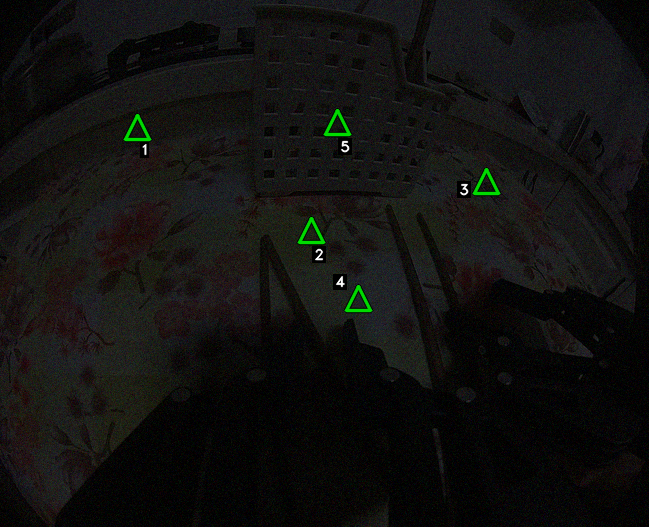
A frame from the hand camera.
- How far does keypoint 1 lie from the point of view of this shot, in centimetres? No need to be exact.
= 21
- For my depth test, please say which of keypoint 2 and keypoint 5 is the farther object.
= keypoint 2
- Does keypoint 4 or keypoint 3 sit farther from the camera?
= keypoint 3
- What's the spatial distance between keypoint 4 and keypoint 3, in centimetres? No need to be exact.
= 31
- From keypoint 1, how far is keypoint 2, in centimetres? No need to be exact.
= 27
